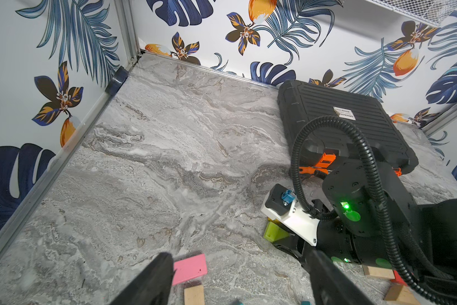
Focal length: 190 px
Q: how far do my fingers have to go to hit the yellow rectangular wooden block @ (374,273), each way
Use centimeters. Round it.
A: 27 cm right, 28 cm down and 17 cm forward, gripper frame.
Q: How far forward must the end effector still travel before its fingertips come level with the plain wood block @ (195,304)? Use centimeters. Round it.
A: 9 cm along the approach axis.
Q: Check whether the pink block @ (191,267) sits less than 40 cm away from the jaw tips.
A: yep
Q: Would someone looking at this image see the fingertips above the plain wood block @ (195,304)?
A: Yep.
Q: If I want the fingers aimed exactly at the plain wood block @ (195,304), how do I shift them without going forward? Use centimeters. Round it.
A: Translate 7 cm left and 22 cm down.
